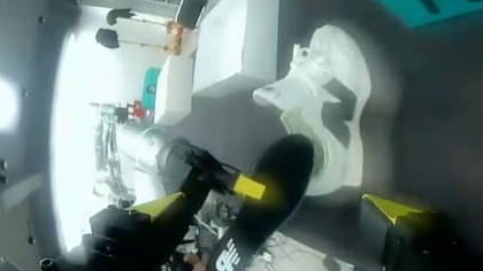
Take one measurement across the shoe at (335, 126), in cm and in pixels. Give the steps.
Actual span: about 23.0 cm
Edges: (293, 50), (361, 173)
Span in the image = sqrt((361 - 293)^2 + (173 - 50)^2) = 141 px
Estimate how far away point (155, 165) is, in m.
0.394
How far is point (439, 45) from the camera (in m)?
0.279
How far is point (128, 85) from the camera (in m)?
3.948
